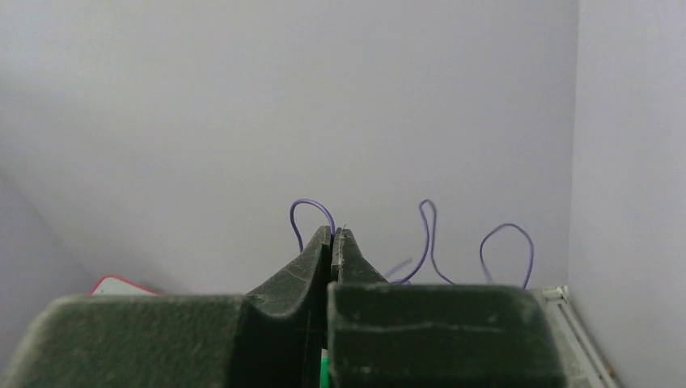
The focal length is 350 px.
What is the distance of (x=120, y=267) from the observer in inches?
35.75

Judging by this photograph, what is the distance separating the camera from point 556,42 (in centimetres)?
55.9

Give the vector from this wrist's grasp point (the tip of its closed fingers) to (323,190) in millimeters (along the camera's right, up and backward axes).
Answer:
(-48, 23, -594)

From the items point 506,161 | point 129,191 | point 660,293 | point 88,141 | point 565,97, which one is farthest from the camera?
point 129,191

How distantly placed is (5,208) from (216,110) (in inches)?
22.10

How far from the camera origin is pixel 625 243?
0.54 metres

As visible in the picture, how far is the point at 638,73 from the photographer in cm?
44.0

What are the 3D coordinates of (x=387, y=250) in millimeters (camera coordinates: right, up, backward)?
(89, -133, -808)

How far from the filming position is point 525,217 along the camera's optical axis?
734 mm

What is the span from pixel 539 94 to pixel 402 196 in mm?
312

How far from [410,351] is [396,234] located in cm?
76.6

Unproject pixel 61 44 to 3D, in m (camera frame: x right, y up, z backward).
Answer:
(-0.521, 0.266, -0.627)

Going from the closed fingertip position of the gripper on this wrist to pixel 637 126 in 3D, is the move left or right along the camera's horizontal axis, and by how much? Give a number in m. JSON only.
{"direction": "right", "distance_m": 0.388}

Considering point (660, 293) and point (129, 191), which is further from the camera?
point (129, 191)

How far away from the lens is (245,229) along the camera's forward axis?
31.99 inches

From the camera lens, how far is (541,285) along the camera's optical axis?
0.82 metres

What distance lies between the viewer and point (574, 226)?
0.71 metres

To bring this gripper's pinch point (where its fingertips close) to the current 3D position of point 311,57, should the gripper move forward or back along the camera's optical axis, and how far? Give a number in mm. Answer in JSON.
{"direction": "forward", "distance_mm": 455}

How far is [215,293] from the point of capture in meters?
0.93

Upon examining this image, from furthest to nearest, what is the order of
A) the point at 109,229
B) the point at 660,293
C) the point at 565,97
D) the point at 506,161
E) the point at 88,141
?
1. the point at 109,229
2. the point at 88,141
3. the point at 506,161
4. the point at 565,97
5. the point at 660,293

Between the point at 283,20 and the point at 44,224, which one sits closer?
the point at 283,20

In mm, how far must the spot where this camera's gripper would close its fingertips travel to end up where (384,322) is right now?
118

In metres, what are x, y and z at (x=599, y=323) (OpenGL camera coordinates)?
(0.486, -0.255, -0.673)

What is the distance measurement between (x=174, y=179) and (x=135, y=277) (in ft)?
1.18

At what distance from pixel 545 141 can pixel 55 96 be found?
949 mm

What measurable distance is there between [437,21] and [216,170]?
51.1cm

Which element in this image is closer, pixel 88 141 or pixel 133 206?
pixel 88 141
